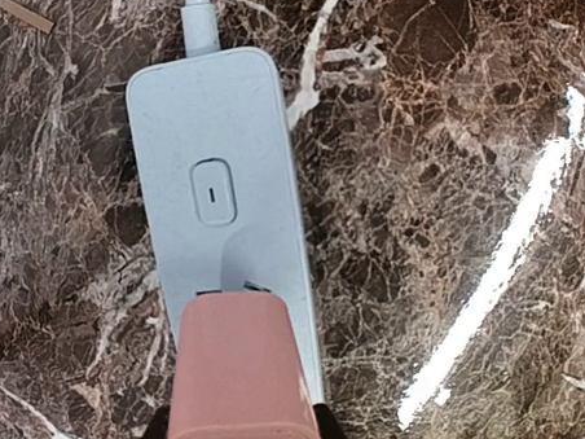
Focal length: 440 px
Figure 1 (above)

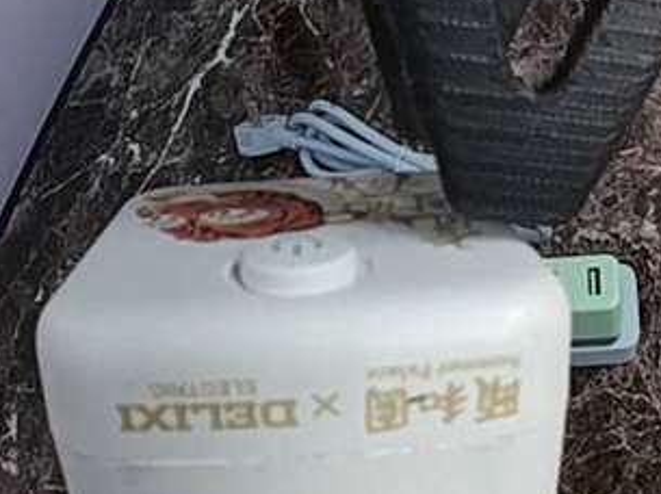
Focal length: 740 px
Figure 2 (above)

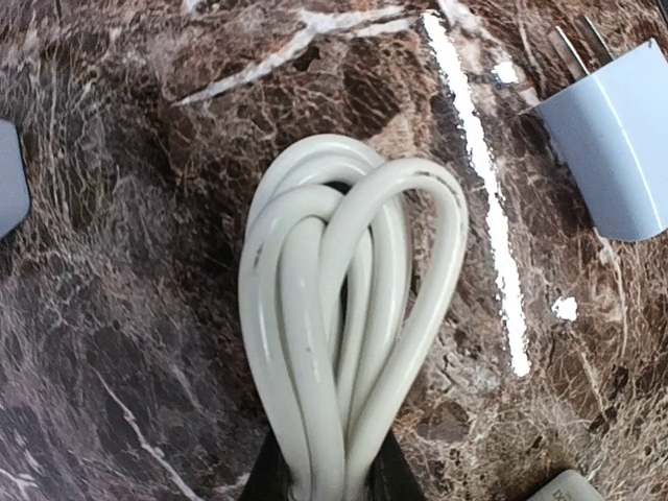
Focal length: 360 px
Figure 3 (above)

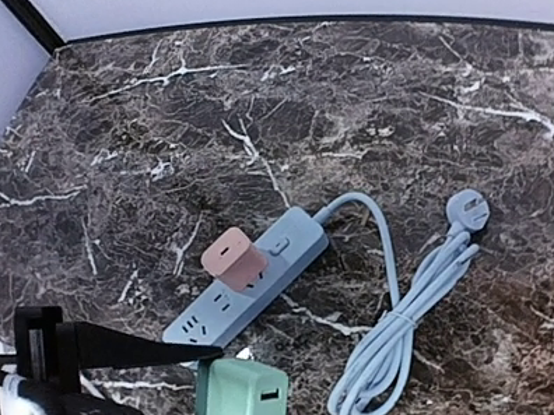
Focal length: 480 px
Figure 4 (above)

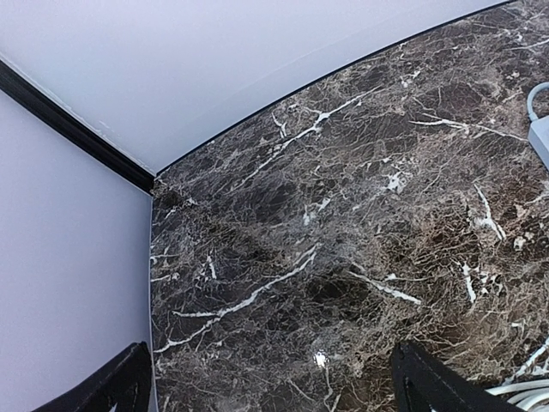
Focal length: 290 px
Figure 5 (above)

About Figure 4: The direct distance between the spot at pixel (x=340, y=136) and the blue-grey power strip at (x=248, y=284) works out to 184 millimeters.
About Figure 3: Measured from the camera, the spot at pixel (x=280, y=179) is 78 millimeters away.
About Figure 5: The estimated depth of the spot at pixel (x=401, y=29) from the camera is 427 millimeters.
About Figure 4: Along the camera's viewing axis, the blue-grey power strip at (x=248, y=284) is 413 millimeters out.
